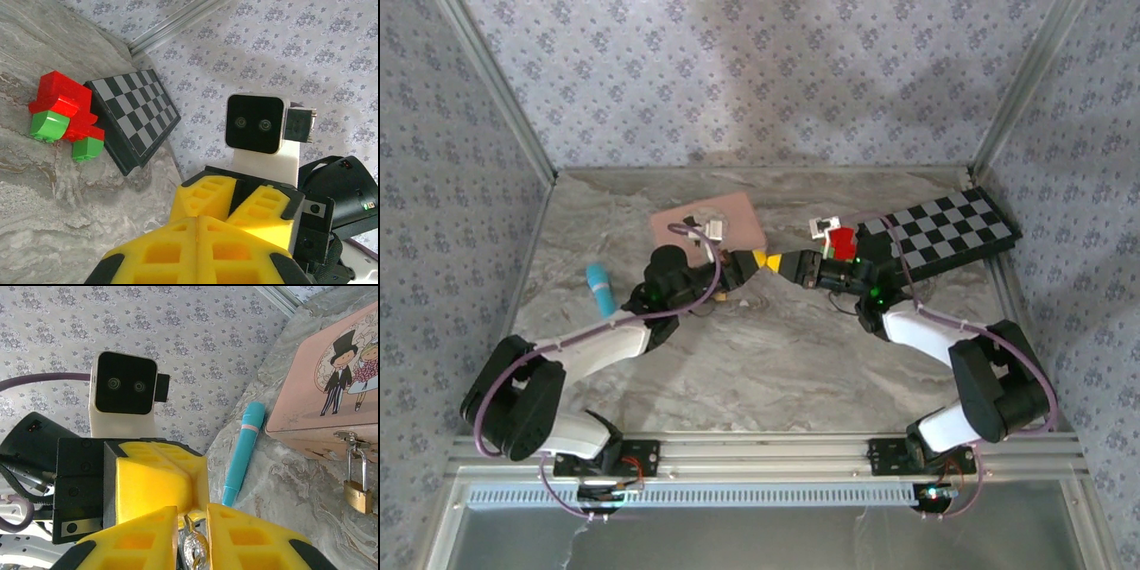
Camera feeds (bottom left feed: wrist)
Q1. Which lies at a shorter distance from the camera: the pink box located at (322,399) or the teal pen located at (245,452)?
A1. pink box

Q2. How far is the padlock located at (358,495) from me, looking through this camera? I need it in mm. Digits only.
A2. 243

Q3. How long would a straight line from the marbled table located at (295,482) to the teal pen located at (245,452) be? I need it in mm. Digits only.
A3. 141

